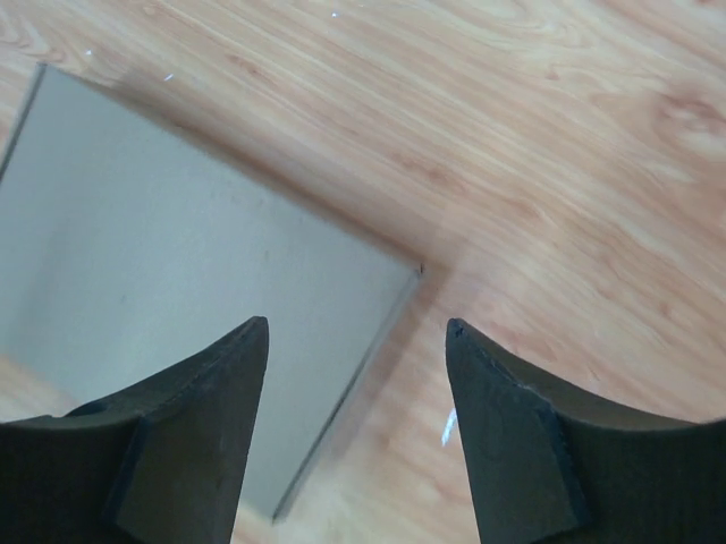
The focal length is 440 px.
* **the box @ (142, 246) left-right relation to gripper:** left
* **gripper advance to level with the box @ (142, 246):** 101mm
